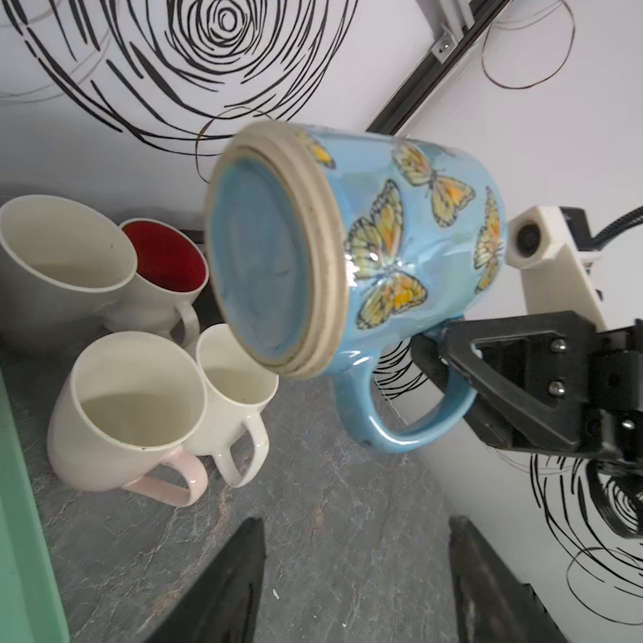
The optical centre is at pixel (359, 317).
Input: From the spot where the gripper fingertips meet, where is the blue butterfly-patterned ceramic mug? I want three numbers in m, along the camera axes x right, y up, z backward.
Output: (-0.001, 0.076, -0.005)
